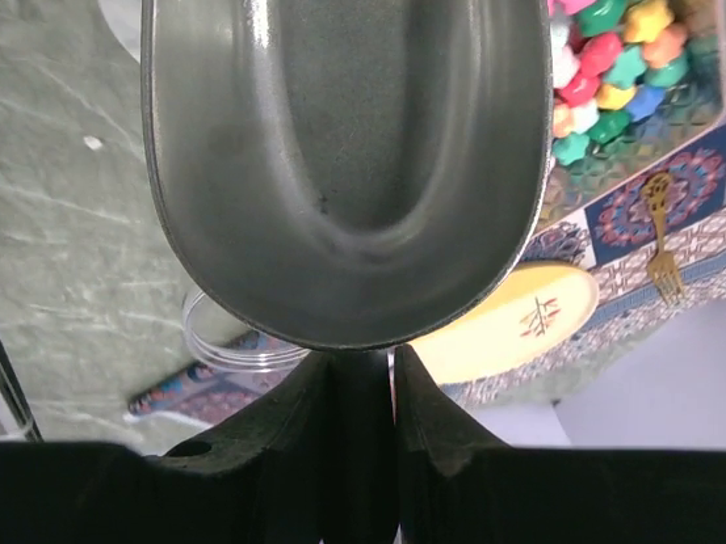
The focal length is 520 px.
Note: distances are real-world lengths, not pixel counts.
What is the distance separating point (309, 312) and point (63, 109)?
0.668 ft

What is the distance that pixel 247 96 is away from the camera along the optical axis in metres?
0.12

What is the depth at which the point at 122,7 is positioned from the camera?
8.26 inches

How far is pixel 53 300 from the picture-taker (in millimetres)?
346

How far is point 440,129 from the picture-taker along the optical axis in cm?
11.6

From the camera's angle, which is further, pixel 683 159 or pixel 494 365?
pixel 494 365

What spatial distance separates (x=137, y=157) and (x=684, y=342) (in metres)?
0.67

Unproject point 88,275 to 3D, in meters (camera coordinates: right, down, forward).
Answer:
(-0.176, 0.003, 0.336)

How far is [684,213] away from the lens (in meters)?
0.44

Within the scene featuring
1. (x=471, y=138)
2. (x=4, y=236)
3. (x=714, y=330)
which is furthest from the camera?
(x=714, y=330)

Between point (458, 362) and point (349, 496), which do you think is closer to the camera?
point (349, 496)

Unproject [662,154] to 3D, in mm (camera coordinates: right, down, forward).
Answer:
(178, -70, 301)

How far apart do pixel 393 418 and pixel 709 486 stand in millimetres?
58

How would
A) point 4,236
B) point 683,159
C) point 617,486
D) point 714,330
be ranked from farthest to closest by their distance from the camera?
point 714,330 → point 683,159 → point 4,236 → point 617,486

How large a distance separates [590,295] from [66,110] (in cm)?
45.9

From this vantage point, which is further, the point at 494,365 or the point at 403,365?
the point at 494,365

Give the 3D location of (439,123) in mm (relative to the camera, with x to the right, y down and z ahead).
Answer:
(17, -33, 116)

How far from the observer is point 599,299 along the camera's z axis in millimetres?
538

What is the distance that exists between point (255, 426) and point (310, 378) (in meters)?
0.03

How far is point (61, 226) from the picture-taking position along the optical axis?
29.9 centimetres

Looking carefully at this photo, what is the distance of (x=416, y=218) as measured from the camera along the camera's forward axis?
0.12 meters

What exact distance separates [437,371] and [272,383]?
174 mm

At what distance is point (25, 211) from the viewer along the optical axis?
0.939ft
